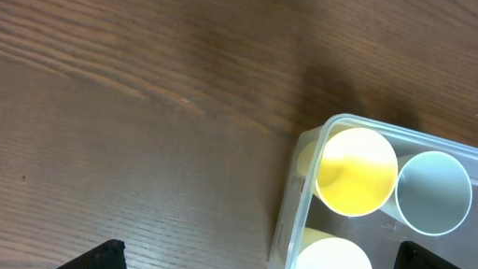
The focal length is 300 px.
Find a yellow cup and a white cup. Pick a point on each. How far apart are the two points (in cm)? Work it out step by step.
Yellow cup: pixel (357, 180), depth ≈ 31.4 cm
White cup: pixel (428, 204), depth ≈ 31.0 cm
Difference across the image ≈ 7.7 cm
Depth difference = 31.4 - 31.0 = 0.4 cm
Distance = √(difference across the image² + depth difference²) = √(7.7² + 0.4²) = 7.7 cm
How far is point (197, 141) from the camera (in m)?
0.322
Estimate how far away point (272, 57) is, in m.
0.336
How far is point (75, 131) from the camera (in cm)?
30.0
